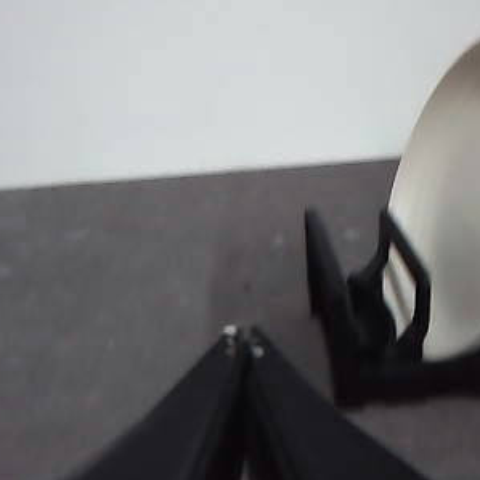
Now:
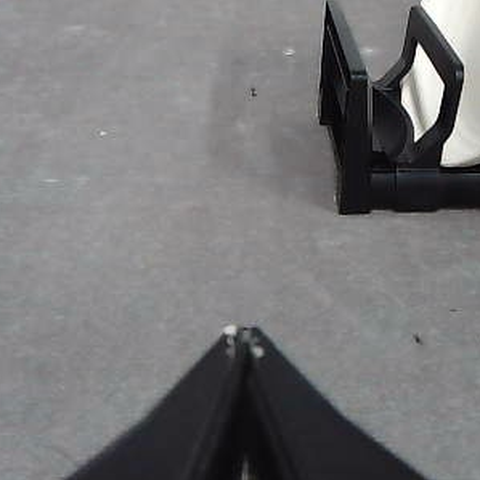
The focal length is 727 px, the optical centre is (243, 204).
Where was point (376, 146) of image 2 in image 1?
[363, 340]
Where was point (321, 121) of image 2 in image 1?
[312, 313]
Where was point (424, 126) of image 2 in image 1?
[405, 318]
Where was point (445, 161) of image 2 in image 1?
[426, 357]
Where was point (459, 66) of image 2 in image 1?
[426, 273]
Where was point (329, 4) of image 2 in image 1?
[307, 212]
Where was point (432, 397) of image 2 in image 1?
out of view
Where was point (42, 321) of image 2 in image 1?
out of view
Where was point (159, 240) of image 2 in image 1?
hidden
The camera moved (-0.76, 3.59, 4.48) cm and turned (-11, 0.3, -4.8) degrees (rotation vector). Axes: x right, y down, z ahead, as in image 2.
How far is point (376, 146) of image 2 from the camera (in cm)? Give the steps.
Same point in image 1: (363, 340)
Lens distortion: small
Without the rotation = (363, 340) rotated by (11, -0.3, 4.8) degrees = (351, 208)
Parallax in y = 208 - 146 = 62 px
Pixels from centre = 208 - 204 = 4 px
Depth = (focal length × move down - pixels from centre × move ahead) / parallax = (727 × 3.59 - 4 × 4.48) / 62 = (2609.93 - 17.92) / 62 = 2592.01 / 62 = 41.8 cm
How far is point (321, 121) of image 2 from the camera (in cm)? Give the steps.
Same point in image 1: (312, 313)
Lens distortion: small
Without the rotation = (312, 313) rotated by (11, -0.3, 4.8) degrees = (304, 178)
Parallax in y = 178 - 121 = 57 px
Pixels from centre = 178 - 204 = -26 px
Depth = (focal length × move down - pixels from centre × move ahead) / parallax = (727 × 3.59 - (-26) × 4.48) / 57 = (2609.93 - (-116.48)) / 57 = 2726.41 / 57 = 47.8 cm
